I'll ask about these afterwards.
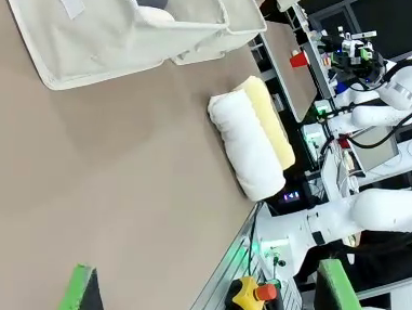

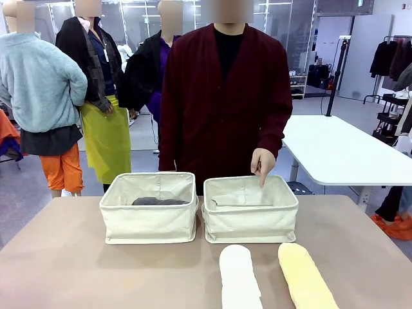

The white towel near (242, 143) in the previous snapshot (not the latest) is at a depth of 71.6 centimetres.
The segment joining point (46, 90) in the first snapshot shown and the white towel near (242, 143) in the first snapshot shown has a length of 40.6 centimetres.
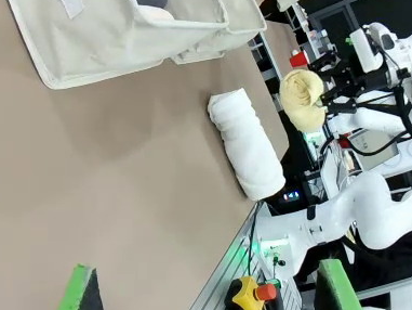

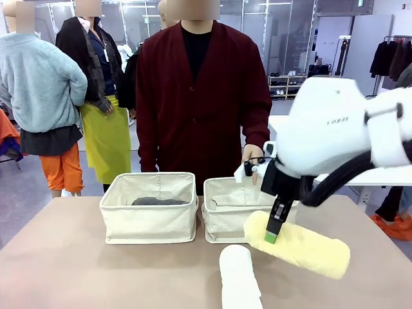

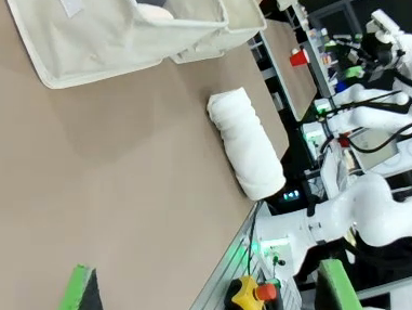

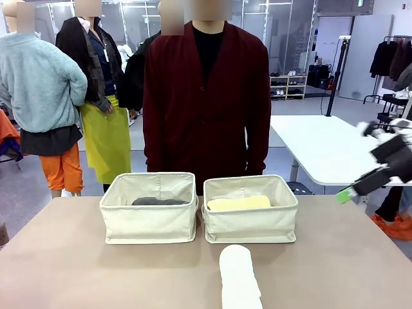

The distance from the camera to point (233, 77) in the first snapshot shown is 95.1 centimetres.
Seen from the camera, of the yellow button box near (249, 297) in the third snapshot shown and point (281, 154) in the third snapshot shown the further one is point (281, 154) in the third snapshot shown.
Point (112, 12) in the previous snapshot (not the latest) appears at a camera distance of 33.7 centimetres.
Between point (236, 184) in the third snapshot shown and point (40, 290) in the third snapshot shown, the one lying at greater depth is point (236, 184) in the third snapshot shown.
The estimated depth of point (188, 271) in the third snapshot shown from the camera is 50.4 centimetres.
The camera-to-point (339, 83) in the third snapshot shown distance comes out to 72.4 centimetres.
